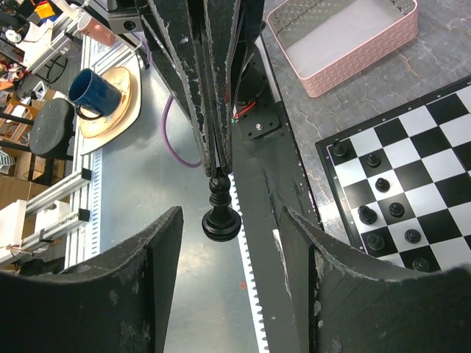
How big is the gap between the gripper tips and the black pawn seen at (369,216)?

24.2 centimetres

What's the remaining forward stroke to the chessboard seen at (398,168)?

14.4 centimetres

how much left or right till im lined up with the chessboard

right: 20.3 centimetres

